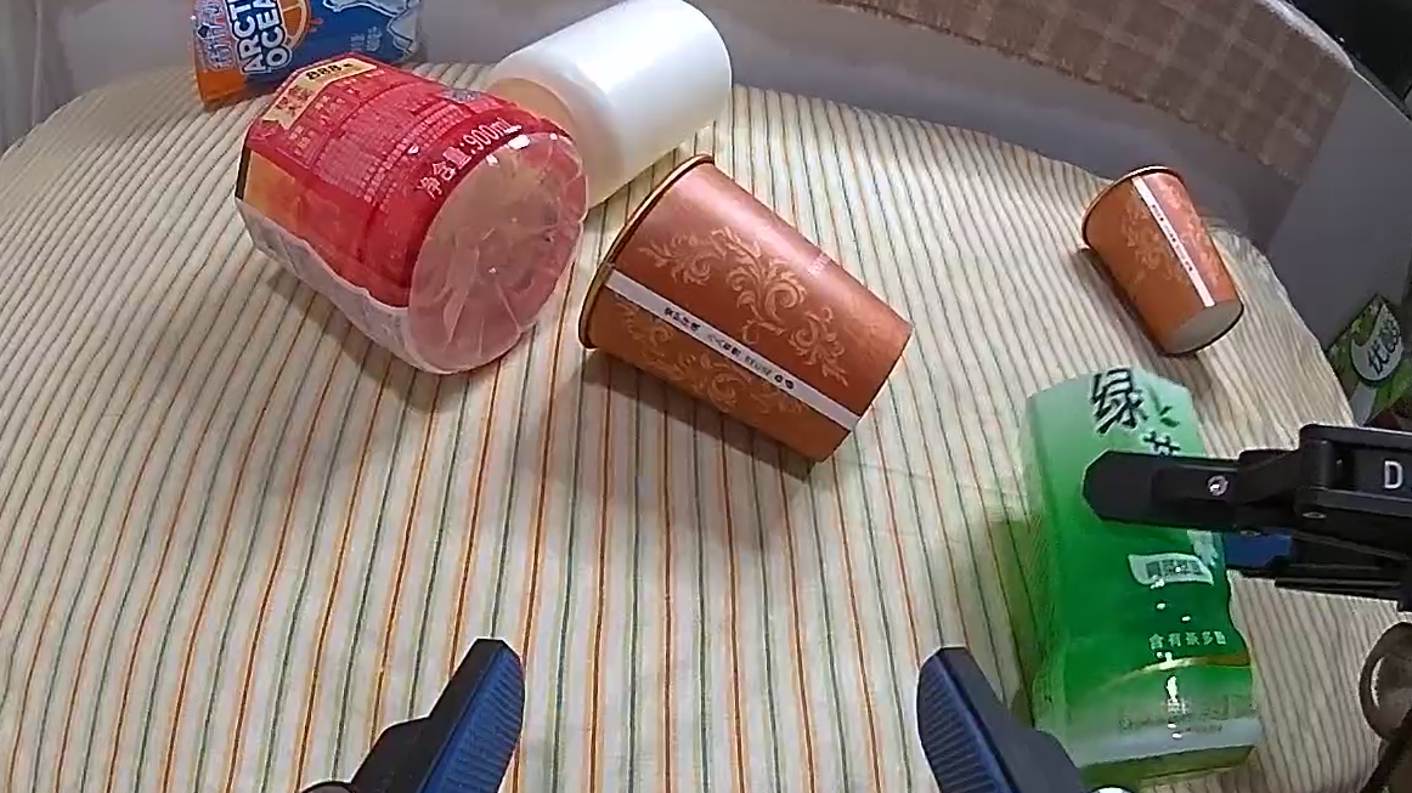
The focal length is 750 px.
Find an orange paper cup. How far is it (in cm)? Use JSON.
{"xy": [749, 307], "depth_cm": 20.0}
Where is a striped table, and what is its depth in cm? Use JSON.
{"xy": [226, 477], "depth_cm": 18.6}
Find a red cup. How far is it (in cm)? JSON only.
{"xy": [414, 216], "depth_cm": 16.8}
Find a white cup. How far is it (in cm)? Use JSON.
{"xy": [633, 83], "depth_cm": 24.9}
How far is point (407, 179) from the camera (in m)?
0.168
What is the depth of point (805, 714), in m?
0.191
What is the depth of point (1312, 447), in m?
0.117
